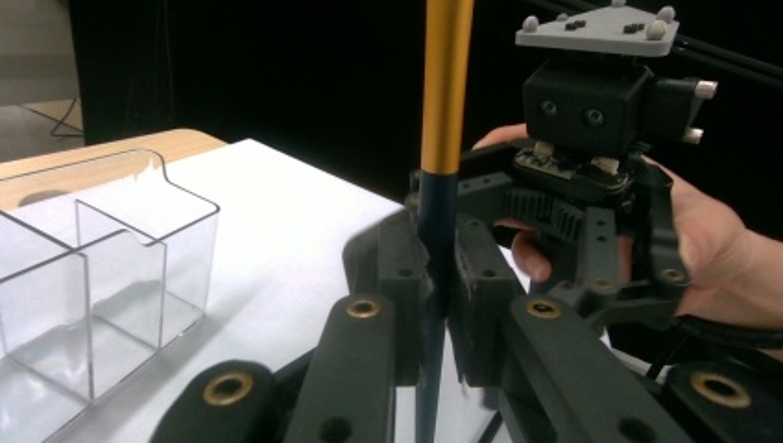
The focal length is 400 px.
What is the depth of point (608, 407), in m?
0.042
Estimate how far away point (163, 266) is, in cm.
20.7
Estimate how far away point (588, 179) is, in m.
0.155
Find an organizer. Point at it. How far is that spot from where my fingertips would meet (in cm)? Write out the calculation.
Where the fingertips would meet: pixel (426, 248), depth ≈ 11.4 cm
Organizer: pixel (96, 329), depth ≈ 18.1 cm
Forward = object depth − fingertip depth = 18.1 − 11.4 = 6.7 cm
Right of the fingertips ≈ -14.4 cm
Down from the fingertips ≈ 4.2 cm
Distance = √(forward² + right² + down²) = √(6.7² + (-14.4)² + 4.2²) = 16.4 cm
